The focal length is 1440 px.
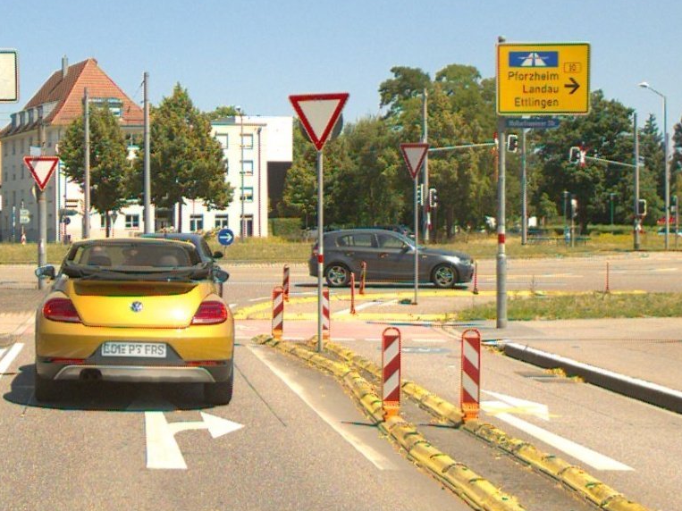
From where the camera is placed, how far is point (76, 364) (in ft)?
39.7

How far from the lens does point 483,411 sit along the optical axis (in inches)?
505

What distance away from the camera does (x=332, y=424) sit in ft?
38.8

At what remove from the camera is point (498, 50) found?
2360cm

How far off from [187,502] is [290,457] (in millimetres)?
1818

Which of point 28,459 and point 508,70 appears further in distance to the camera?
point 508,70

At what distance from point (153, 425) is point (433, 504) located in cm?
362

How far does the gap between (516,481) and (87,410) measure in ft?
14.3

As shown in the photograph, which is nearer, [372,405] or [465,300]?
[372,405]

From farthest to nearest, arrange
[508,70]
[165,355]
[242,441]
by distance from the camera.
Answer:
[508,70] > [165,355] > [242,441]

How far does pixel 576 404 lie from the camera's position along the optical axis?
13728mm

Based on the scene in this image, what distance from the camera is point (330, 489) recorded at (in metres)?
8.84

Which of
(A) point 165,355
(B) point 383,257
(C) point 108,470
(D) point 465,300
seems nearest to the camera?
(C) point 108,470

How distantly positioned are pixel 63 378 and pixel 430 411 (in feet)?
10.4

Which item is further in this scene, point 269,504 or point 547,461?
point 547,461

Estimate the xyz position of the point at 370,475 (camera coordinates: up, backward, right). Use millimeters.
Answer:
(-1353, -9430, 183)

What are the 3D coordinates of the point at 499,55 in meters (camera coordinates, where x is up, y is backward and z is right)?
(3.07, -23.61, 2.52)

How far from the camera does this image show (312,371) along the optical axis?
53.1ft

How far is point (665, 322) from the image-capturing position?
78.6 ft

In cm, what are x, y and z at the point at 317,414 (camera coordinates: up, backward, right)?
(-129, -1241, -20)

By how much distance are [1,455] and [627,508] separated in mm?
4219

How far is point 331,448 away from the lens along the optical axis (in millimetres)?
10641

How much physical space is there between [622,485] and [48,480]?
3.58 metres
